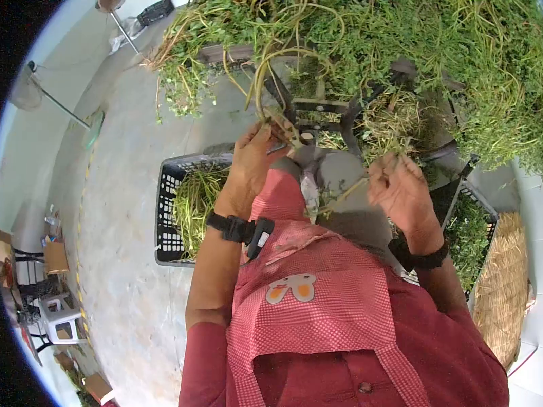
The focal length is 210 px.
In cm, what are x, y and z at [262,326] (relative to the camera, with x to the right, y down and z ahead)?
(-1.3, 12.4, 18.7)

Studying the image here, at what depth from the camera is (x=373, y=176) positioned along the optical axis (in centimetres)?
24.7

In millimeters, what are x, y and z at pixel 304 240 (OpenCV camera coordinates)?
(57, 66, 364)

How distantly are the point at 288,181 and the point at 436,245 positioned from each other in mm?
365

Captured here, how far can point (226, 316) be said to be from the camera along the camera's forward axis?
26.9cm

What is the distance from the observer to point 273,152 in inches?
14.36

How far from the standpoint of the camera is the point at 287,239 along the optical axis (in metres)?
0.387

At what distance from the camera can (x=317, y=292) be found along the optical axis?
0.219 metres

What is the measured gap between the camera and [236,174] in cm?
30.9

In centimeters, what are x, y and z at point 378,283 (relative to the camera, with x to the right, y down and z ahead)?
(12.7, 9.8, 21.6)

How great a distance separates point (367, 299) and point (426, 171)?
1.100 m

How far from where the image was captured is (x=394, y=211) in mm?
265

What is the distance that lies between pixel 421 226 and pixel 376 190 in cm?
8.9

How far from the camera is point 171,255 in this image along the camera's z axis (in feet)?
2.728

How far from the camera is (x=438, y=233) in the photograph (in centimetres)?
22.9
